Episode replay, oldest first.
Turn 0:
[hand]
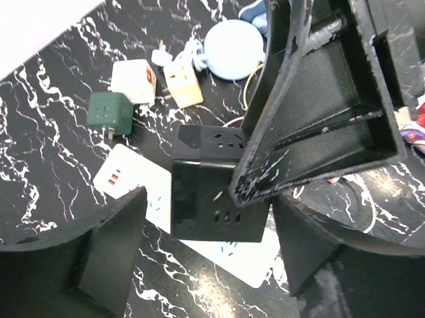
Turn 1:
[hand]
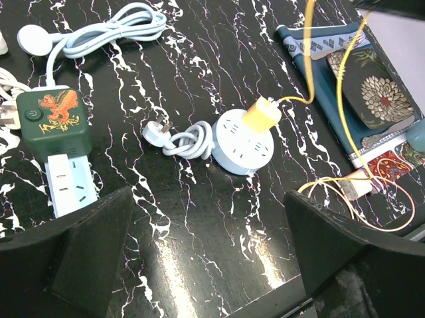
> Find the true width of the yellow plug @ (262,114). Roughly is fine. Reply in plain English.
To grasp the yellow plug @ (262,114), the gripper must open about 4 cm.
